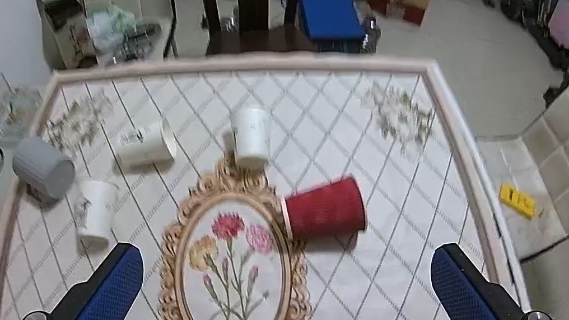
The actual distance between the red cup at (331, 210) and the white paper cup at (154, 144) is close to 29.2 cm.
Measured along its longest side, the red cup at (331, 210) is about 10.9 cm.
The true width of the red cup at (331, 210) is 7.1 cm.
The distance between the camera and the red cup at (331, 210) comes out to 46.0 cm.
